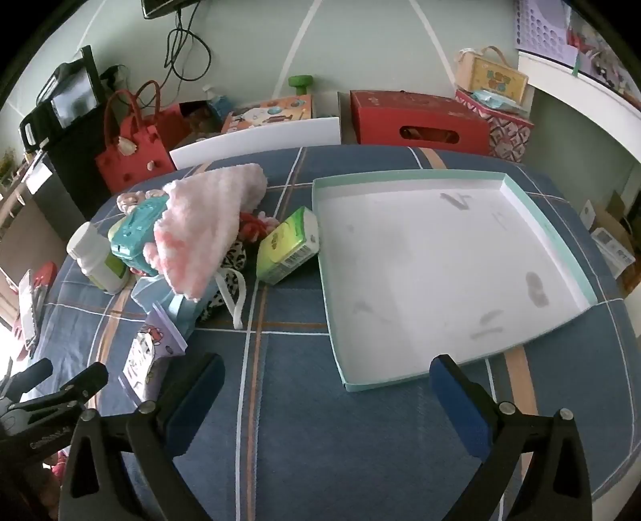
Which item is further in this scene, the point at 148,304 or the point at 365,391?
the point at 148,304

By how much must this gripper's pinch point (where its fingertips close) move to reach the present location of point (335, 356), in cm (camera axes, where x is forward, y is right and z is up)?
(3.9, 0.6, -1.6)

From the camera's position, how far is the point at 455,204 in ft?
0.911

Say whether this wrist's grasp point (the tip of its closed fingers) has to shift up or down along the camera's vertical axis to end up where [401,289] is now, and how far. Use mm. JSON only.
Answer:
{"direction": "up", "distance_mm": 31}

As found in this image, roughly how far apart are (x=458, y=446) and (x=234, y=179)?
333 mm

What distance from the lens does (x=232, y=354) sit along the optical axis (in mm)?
195

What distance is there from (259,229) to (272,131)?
0.320 m

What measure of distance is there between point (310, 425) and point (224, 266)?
6.15 inches

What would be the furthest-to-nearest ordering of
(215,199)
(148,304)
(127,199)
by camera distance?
(127,199) > (215,199) > (148,304)

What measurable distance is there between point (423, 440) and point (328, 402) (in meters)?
0.078

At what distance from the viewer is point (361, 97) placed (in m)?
0.500

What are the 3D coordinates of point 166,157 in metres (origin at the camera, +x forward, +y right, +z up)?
(0.460, -0.394, 0.310)

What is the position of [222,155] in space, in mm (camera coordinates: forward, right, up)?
(466, -231, 285)

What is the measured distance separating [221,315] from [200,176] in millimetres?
158

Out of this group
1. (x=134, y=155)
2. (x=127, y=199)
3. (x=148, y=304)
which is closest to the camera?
(x=148, y=304)

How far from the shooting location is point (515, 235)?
0.240 meters

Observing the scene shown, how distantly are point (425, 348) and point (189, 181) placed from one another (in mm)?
276

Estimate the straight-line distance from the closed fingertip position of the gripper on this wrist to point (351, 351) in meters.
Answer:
0.064

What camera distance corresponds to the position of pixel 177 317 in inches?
7.53

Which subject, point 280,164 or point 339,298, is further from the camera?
point 280,164

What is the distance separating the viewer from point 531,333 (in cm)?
17.0

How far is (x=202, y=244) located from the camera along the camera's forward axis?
0.619 feet

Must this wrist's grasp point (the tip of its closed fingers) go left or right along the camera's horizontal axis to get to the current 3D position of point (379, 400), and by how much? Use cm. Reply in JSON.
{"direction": "right", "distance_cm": 3.9}

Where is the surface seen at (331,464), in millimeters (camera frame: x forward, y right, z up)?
(140, 4, -128)

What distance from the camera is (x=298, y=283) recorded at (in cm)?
23.1

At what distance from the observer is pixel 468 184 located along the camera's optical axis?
0.290 m
